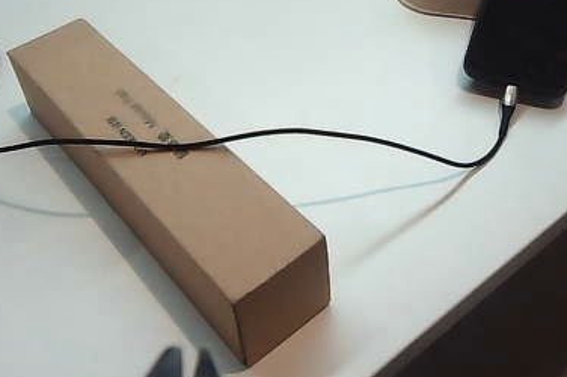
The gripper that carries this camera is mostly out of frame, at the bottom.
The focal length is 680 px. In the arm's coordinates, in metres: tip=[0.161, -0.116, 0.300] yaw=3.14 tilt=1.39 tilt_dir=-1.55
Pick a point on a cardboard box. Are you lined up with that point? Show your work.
Cardboard box: pixel (234, 245)
Going straight down, the gripper lands: below the image
Gap right in the image ≈ -0.026 m
Gap up in the image ≈ 0.192 m
Image right, in the arm's axes = (cos(yaw), sin(yaw)) = (cos(3.14), sin(3.14)) = (-1.000, 0.002)
Image up, in the arm's axes = (-sin(yaw), cos(yaw)) = (-0.002, -1.000)
Move = gap right × image right + gap up × image up = -0.026 × (-1.000, 0.002) + 0.192 × (-0.002, -1.000) = (0.026, -0.192) m
Goal = tip + move = (0.161, -0.116) + (0.026, -0.192) = (0.187, -0.308) m
Distance to move = √(0.026² + (-0.192)²) = 0.194 m
Lined up (within 0.02 m)? 0.194 ≥ 0.02, so no
